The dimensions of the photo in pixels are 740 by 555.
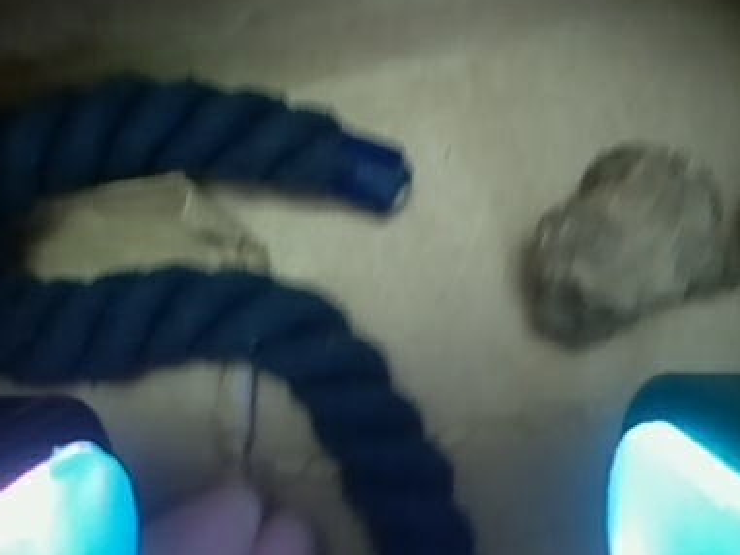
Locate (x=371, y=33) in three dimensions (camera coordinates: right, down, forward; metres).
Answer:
(0.001, -0.046, 0.118)

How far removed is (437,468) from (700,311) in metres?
0.061

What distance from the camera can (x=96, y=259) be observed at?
11.4 centimetres

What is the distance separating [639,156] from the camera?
104mm

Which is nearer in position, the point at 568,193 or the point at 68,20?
the point at 68,20

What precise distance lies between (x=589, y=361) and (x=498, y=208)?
0.034 meters

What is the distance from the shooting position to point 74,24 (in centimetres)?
10.2

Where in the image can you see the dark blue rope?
(150, 321)

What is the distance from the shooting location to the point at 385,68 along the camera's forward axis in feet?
0.400

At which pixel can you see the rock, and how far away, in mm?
(630, 241), 99 mm

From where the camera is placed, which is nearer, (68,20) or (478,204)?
(68,20)

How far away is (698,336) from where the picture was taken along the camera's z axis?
0.413 ft

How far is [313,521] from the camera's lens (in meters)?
0.117

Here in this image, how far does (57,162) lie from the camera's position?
0.339 feet

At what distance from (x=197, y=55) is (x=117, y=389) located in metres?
0.063

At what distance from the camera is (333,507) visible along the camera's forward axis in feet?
0.383

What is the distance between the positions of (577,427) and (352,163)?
0.215 feet

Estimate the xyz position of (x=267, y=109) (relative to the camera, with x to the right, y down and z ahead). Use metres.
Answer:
(-0.018, -0.029, 0.109)
